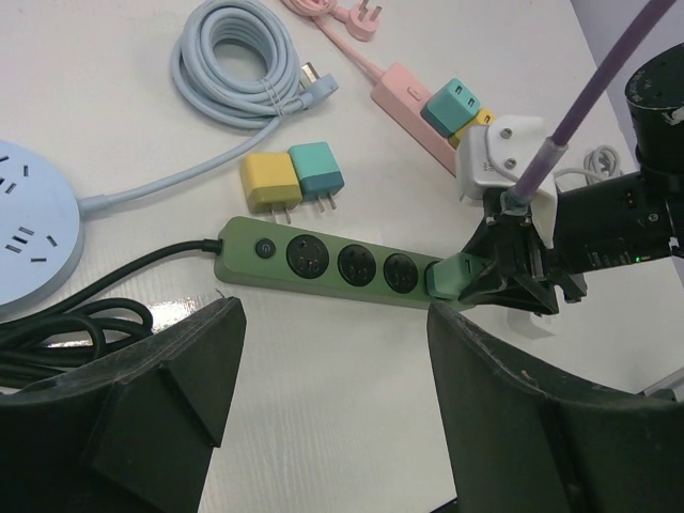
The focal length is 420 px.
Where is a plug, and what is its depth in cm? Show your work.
Location: (447, 280)
Edge pixels: (438, 260), (467, 286)
Size in pixels = sqrt((467 - 438)^2 + (286 - 260)^2) = 39 px
Real size: about 3.5 cm
Depth = focal length * real size / size in pixels = 420 * 3.5 / 39 = 37.7 cm
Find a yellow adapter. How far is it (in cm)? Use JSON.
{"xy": [269, 182], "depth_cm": 33.9}
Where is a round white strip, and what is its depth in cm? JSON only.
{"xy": [27, 241], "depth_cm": 24.9}
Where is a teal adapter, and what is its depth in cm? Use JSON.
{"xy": [316, 169], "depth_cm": 36.4}
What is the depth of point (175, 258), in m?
0.314
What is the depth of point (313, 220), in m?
0.380
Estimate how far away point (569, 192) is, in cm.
27.8
